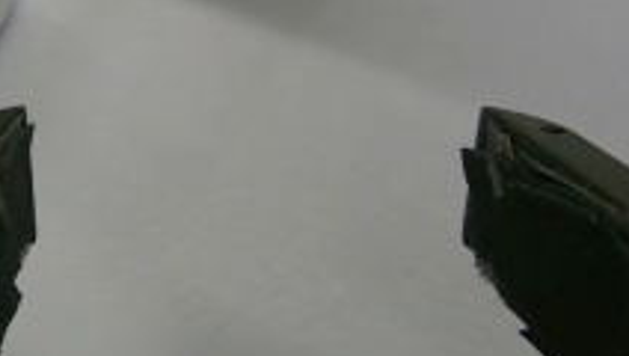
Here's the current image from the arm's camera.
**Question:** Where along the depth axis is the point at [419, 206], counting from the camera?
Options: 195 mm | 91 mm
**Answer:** 195 mm

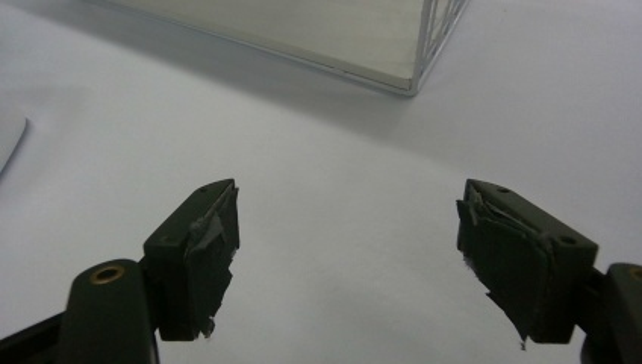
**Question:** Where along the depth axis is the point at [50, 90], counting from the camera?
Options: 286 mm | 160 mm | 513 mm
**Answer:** 286 mm

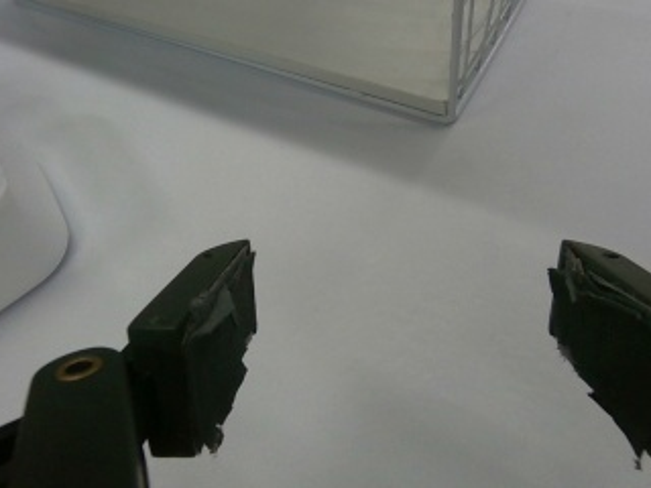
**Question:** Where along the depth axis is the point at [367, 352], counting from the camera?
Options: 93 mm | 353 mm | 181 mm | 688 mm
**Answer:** 181 mm

